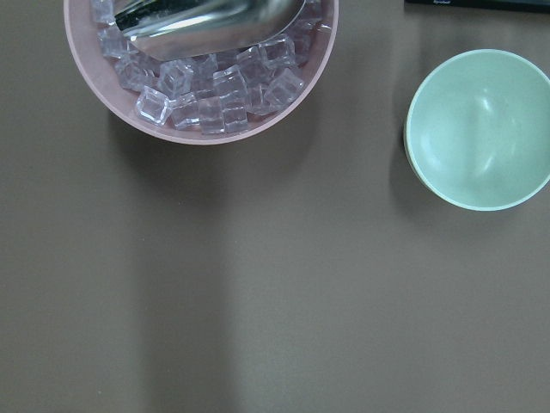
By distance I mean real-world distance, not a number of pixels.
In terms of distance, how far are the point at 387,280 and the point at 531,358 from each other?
0.168m

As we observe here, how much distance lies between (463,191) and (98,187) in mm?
350

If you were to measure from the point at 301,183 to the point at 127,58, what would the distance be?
0.623 ft

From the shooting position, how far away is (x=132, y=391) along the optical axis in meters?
0.397

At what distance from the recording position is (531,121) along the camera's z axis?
35.8cm

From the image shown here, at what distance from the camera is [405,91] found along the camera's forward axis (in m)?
0.392

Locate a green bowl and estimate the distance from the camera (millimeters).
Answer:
[476,130], 385 millimeters

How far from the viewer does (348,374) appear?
398 mm

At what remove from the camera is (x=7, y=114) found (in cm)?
38.8

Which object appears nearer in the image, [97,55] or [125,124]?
[97,55]

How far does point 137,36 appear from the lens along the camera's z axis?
0.298 metres

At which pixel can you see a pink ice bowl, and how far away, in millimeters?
(202, 130), 340 millimeters

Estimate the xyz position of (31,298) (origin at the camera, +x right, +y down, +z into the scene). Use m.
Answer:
(-0.243, 0.093, 0.394)

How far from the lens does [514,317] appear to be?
39.8 centimetres

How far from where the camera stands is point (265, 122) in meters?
0.305

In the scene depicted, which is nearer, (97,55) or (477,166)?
(97,55)

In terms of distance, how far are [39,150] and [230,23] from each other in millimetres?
235

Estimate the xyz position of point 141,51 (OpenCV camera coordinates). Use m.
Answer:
(-0.112, -0.128, 0.329)
